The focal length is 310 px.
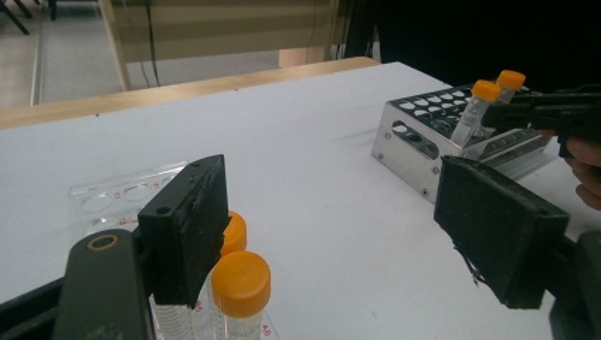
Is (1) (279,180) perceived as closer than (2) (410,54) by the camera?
Yes

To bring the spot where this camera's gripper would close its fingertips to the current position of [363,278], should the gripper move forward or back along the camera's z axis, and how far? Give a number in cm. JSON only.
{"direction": "forward", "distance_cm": 13.9}

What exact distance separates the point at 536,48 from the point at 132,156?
1141mm

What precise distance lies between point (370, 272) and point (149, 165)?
0.830ft

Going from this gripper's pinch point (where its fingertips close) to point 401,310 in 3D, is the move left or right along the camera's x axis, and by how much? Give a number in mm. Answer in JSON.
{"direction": "right", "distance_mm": 67}

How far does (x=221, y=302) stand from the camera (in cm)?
10.4

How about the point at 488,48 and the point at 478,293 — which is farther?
the point at 488,48

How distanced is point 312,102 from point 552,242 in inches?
17.45

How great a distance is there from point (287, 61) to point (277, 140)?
83.19 inches

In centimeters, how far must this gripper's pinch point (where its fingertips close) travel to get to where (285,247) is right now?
17.0

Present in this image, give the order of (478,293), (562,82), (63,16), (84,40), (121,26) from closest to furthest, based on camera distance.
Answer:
(478,293), (562,82), (121,26), (84,40), (63,16)

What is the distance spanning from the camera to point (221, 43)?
1.56 metres

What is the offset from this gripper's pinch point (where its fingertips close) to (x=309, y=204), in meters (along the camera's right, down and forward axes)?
(0.000, 0.033, 0.200)

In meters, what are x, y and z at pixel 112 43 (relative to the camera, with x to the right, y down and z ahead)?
(-0.866, -0.587, 1.411)

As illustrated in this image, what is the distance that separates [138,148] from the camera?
0.36 meters

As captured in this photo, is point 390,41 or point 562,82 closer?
point 562,82

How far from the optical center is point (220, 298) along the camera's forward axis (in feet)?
0.34

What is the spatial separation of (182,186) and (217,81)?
53.4 centimetres

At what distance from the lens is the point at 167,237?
0.07 meters

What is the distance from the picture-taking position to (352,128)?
0.44 metres

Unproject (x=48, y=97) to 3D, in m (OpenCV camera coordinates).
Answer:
(-1.467, -0.428, 1.782)

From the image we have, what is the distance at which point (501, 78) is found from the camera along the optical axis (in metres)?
0.29

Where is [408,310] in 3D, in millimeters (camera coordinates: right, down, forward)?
(82, 107, 232)

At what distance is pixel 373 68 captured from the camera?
2.108ft

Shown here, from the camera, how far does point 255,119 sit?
43.2cm

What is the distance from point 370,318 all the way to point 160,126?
33.1cm

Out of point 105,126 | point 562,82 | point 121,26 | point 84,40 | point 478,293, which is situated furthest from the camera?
point 84,40
